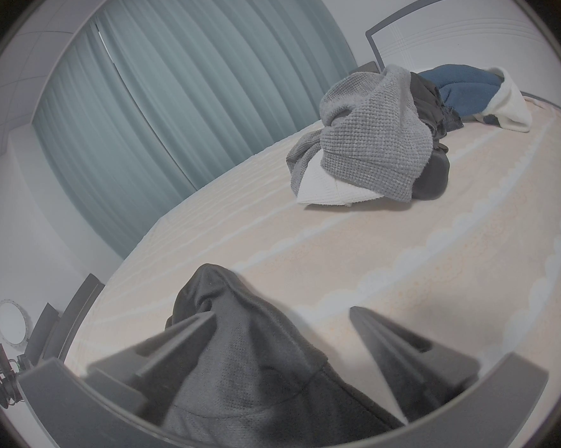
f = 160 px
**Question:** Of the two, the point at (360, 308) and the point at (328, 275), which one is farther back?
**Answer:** The point at (328, 275), I'd say.

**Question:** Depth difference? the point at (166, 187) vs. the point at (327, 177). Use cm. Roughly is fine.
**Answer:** by 122 centimetres

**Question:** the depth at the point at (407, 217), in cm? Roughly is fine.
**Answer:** Its depth is about 12 centimetres.

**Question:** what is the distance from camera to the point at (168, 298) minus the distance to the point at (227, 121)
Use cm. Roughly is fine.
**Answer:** Looks like -95 centimetres.

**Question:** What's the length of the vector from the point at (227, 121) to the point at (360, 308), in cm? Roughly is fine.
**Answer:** Just about 144 centimetres.

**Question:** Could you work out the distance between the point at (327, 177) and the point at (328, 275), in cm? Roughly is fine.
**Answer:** Roughly 10 centimetres.

